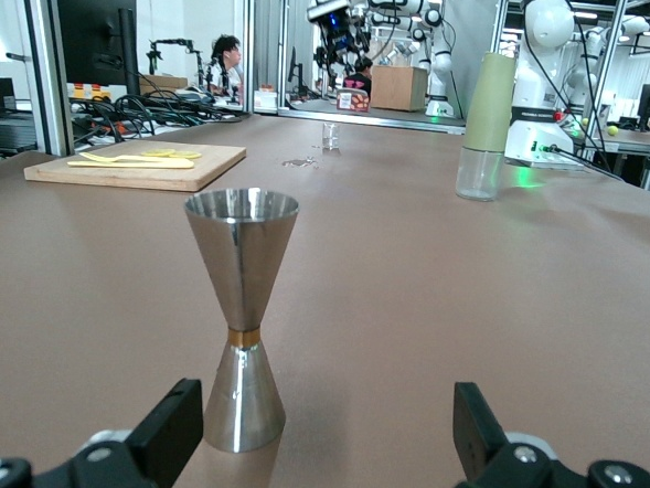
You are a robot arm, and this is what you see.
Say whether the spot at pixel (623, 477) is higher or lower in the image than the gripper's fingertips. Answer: In the image, the spot at pixel (623, 477) appears lower than the gripper's fingertips.
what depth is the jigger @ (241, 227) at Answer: About 15.7 cm.
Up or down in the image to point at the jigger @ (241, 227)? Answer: Should be up.
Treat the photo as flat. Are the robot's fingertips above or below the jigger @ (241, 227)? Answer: The robot's fingertips appear below the jigger @ (241, 227) in the photo.
